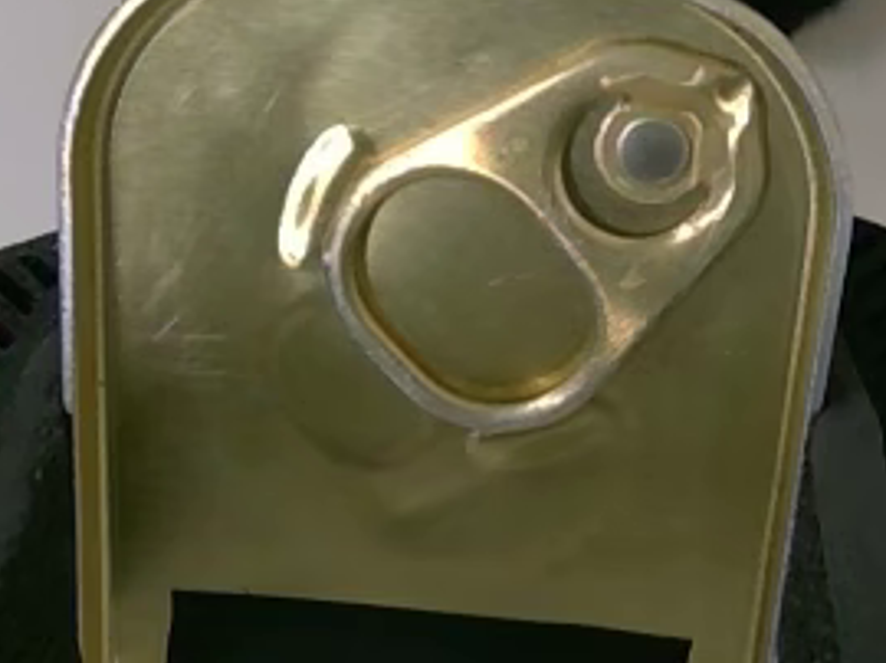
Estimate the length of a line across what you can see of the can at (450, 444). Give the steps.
Physical size ~ 5.2 cm
Edge pixels: (77, 444), (802, 444)
Size in pixels = 802 - 77 = 725 px
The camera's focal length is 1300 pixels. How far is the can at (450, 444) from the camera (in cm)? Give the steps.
Depth = focal length * physical size / size in pixels = 1300 * 5.2 / 725 = 9.3 cm
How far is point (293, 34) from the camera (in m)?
0.088
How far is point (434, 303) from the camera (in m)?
0.091
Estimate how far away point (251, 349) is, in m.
0.092
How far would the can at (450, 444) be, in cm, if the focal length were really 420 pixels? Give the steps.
Depth = focal length * physical size / size in pixels = 420 * 5.2 / 725 = 3.0 cm
